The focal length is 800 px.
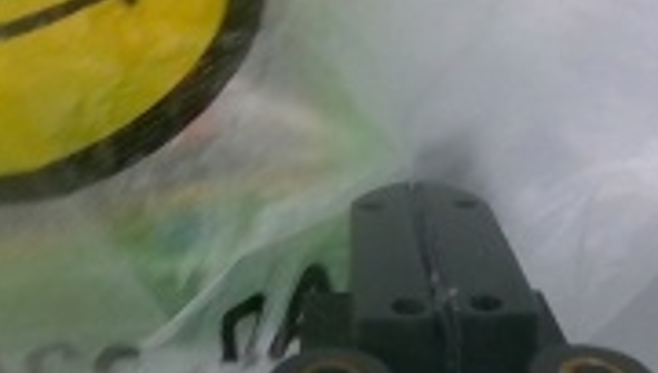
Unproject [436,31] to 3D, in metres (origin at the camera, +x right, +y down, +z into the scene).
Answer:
(0.024, -0.034, 0.176)

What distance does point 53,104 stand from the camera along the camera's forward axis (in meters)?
0.173

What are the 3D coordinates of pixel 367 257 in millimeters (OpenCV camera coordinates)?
(6, 10, 117)

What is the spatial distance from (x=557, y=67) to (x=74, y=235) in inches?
4.45

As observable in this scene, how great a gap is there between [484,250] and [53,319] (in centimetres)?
10.4

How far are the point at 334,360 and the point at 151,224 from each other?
102 millimetres

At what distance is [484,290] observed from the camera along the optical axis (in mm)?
96

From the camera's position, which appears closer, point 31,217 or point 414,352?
point 414,352

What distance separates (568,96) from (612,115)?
1.1 cm

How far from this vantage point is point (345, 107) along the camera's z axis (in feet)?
0.570

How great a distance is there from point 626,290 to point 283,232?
77 mm

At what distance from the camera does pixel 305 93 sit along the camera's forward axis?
0.174 meters

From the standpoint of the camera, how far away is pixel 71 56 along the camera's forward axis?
17.2 cm

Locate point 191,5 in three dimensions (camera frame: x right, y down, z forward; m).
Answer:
(-0.030, -0.039, 0.173)

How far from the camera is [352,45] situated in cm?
17.5

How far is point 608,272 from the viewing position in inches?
6.82

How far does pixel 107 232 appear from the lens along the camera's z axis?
175 millimetres

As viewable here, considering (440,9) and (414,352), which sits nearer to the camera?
(414,352)

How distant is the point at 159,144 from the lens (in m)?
0.174

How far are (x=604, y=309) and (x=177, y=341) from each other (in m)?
0.094
